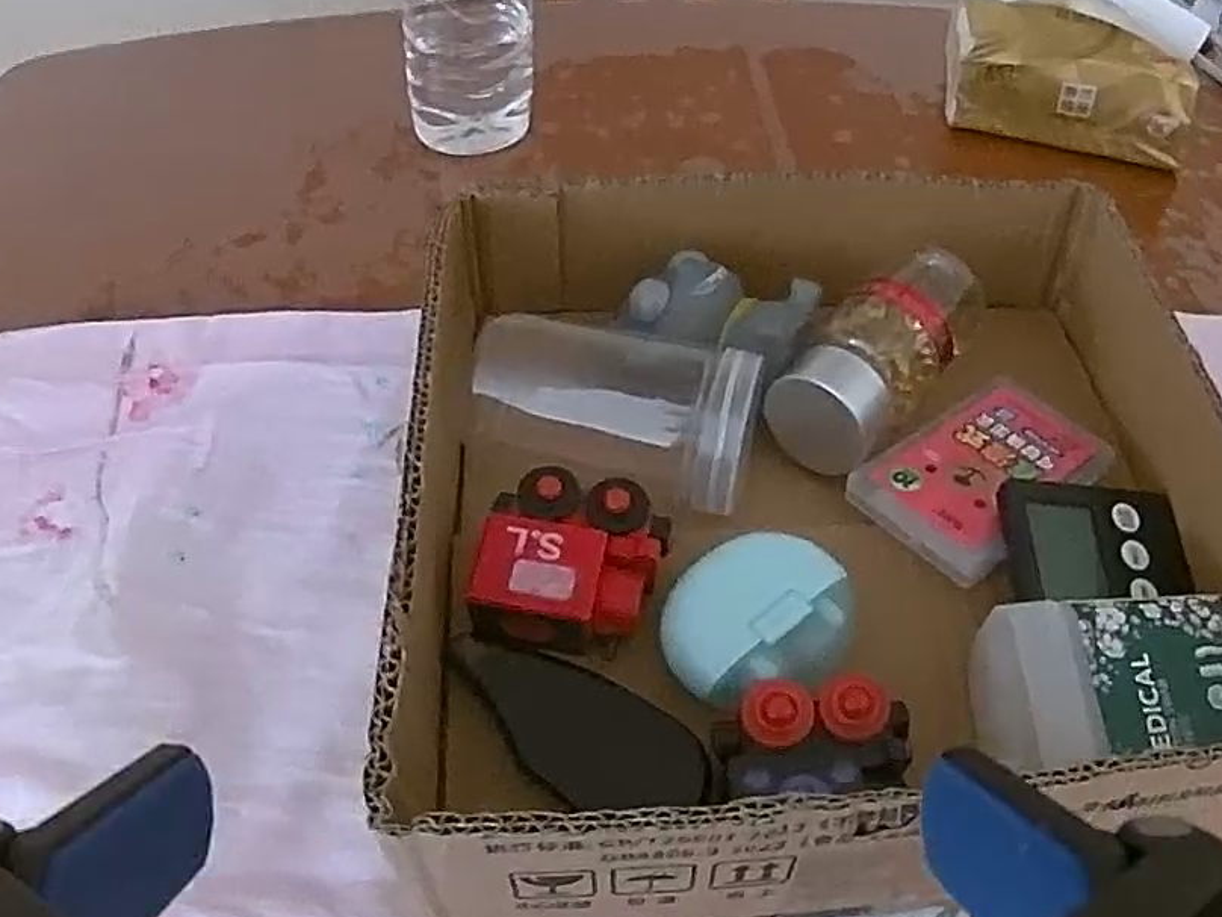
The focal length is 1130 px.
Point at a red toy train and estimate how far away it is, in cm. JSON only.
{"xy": [567, 563], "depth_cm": 31.7}
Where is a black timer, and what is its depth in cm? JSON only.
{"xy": [1080, 543], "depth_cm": 32.7}
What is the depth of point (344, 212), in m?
0.512
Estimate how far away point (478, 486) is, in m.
0.379
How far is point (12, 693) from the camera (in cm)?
33.9
